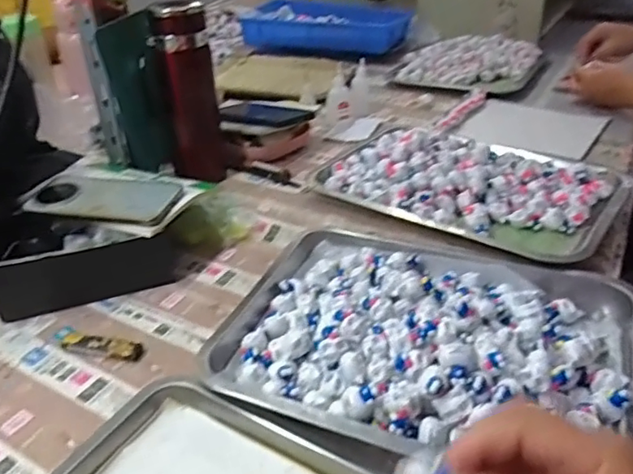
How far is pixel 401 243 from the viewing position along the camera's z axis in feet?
2.024

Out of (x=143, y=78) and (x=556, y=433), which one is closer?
(x=556, y=433)

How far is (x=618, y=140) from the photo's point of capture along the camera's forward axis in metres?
0.859

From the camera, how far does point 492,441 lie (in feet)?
0.917

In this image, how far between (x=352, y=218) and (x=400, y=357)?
0.252 meters

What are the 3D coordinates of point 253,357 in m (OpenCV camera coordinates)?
(-0.056, 0.107, 0.504)

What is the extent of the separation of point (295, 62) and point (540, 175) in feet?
2.158

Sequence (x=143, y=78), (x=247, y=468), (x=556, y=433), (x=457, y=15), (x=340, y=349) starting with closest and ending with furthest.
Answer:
1. (x=556, y=433)
2. (x=247, y=468)
3. (x=340, y=349)
4. (x=143, y=78)
5. (x=457, y=15)

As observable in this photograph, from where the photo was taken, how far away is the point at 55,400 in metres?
0.496

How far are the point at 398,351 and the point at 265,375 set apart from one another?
114mm

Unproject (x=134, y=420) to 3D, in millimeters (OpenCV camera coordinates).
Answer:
(-150, 151, 466)

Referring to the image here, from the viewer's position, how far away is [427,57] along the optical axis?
114.8cm

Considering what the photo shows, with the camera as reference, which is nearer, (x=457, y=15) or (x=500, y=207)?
(x=500, y=207)

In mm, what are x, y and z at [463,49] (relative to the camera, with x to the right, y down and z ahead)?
(299, -383, 1166)

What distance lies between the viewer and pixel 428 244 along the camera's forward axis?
62.0cm

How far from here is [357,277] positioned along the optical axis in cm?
59.6

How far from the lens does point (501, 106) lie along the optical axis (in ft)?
3.162

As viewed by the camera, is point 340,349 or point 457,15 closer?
point 340,349

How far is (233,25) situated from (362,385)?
122.6 cm

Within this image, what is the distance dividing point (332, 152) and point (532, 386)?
50.4 centimetres

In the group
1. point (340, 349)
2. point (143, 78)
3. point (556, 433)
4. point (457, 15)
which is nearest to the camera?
point (556, 433)

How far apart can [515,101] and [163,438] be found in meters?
0.813

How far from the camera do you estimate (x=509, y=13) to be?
1.221 metres
